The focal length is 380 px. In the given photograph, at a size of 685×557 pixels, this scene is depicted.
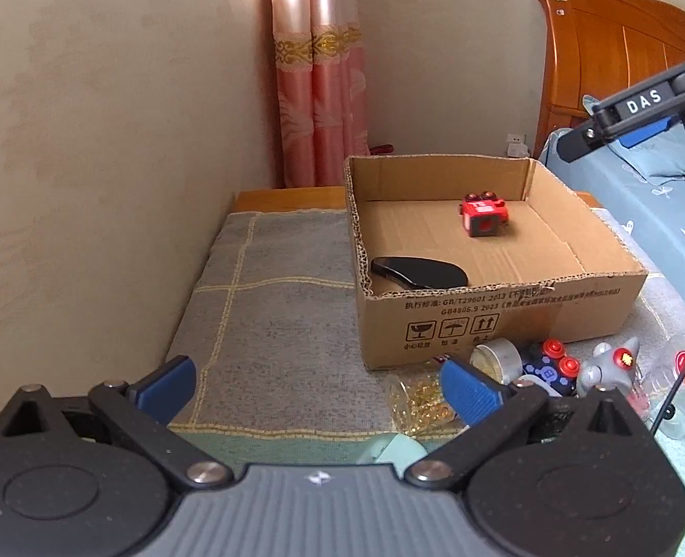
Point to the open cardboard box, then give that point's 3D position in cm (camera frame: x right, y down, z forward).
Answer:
(501, 304), at (11.1, 1.8, 24.9)

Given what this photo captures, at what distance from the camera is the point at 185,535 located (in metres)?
0.04

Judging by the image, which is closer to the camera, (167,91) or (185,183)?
(167,91)

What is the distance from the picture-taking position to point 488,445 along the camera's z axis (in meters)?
0.07

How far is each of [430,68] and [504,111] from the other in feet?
1.15

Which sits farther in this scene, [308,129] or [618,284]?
[308,129]

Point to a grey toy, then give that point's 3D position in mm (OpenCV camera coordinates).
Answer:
(612, 363), at (177, 56, 200)

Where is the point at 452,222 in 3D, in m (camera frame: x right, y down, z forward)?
(0.128, -0.065, 0.429)

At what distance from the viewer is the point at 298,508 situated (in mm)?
51

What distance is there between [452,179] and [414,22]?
104.4cm

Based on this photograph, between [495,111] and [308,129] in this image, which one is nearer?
[308,129]

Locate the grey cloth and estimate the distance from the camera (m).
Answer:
[271, 314], 0.332 m

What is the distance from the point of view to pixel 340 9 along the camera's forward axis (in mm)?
640

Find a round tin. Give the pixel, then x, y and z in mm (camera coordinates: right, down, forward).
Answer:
(497, 353), at (108, 52, 245)

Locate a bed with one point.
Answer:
[670, 211]

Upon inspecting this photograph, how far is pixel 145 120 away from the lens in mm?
261

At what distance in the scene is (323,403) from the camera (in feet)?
0.88

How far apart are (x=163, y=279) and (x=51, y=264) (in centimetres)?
14.2

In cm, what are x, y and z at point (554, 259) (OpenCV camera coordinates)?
(22.8, -1.9, 36.6)

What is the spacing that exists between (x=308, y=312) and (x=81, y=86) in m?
0.25

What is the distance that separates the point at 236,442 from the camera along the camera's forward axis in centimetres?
24.1

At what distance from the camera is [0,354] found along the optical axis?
12.1cm
